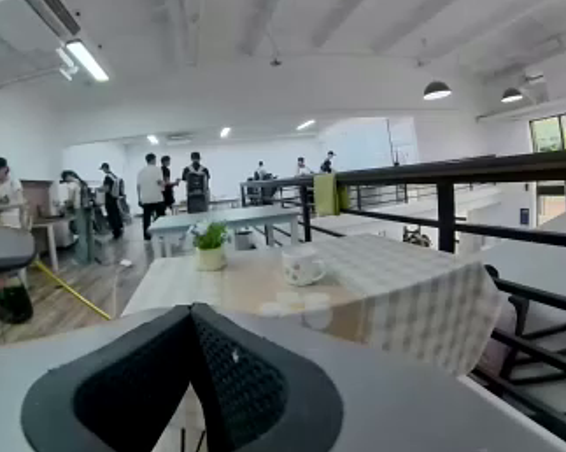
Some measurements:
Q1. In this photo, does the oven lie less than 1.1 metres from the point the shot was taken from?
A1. I don't see any oven in this image.

Q2. Work out whether point x=267, y=32 or the cup is the more distant one.
A2. Point x=267, y=32 lies farther out.

